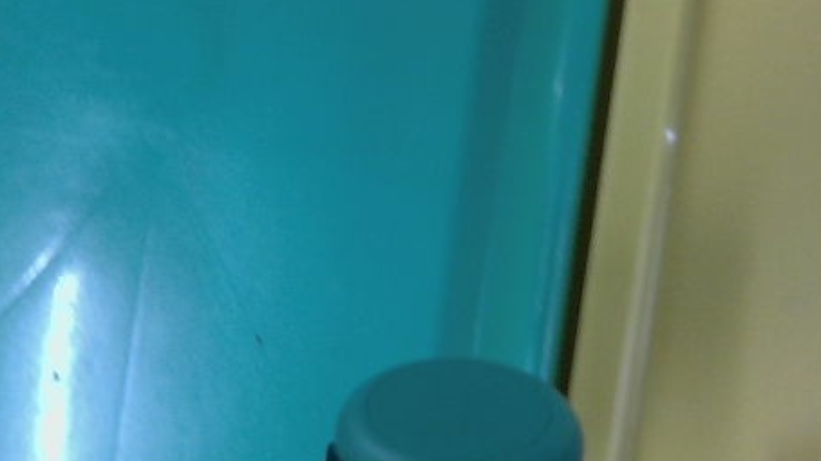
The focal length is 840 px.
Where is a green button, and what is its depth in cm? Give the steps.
Pixel: (449, 434)
Opposite edges: (337, 437), (581, 437)
Span in the image = 581 - 337 = 244 px
True span ≈ 4.4 cm
Depth = focal length × true span / span in the image = 840 × 4.4 / 244 = 15.1 cm
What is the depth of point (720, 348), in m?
0.249
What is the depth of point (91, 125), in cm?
25.8
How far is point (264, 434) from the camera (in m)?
0.257
